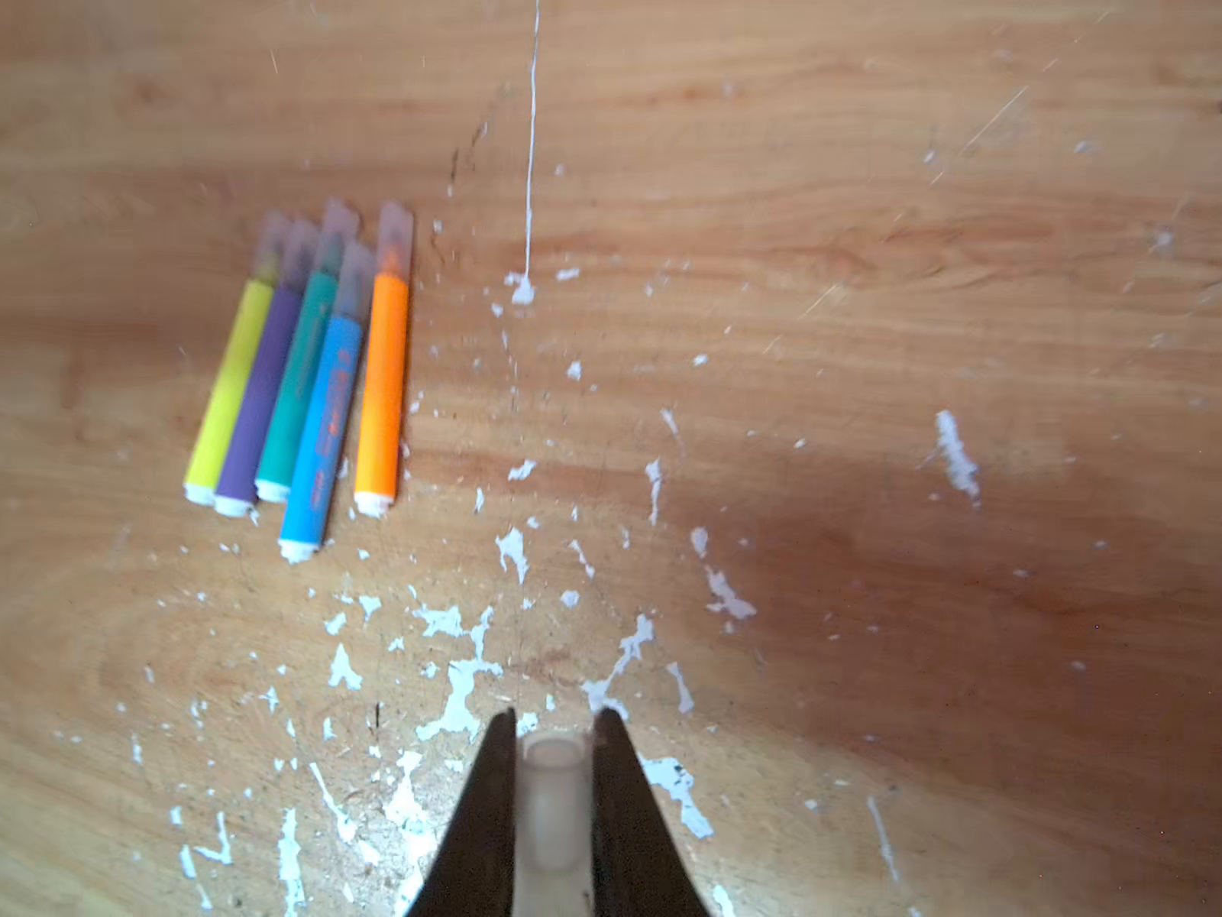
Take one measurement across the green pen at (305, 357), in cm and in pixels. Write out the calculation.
Real span: about 13.7 cm
Edge pixels: (268, 501), (345, 205)
Span in the image = sqrt((345 - 268)^2 + (501 - 205)^2) = 306 px
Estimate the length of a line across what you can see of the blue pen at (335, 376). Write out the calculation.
Real span: about 13.6 cm
Edge pixels: (296, 562), (363, 245)
Span in the image = sqrt((363 - 296)^2 + (562 - 245)^2) = 324 px
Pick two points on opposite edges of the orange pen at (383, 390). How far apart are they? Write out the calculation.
Real span: about 13.7 cm
Edge pixels: (373, 516), (398, 205)
Span in the image = sqrt((398 - 373)^2 + (516 - 205)^2) = 312 px
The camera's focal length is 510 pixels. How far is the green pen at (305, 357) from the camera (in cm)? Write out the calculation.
Depth = focal length * real span / span in the image = 510 * 13.7 / 306 = 22.8 cm
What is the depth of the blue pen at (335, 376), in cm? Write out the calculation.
Depth = focal length * real span / span in the image = 510 * 13.6 / 324 = 21.4 cm
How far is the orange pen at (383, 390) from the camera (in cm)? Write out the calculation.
Depth = focal length * real span / span in the image = 510 * 13.7 / 312 = 22.4 cm
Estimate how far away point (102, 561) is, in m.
0.238
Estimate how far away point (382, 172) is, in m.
0.265
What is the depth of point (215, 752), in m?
0.203
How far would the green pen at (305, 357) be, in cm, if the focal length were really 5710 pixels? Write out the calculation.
Depth = focal length * real span / span in the image = 5710 * 13.7 / 306 = 255.6 cm
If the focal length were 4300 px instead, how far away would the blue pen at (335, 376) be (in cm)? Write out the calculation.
Depth = focal length * real span / span in the image = 4300 * 13.6 / 324 = 180.5 cm
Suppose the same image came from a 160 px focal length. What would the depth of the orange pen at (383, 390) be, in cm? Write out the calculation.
Depth = focal length * real span / span in the image = 160 * 13.7 / 312 = 7.0 cm
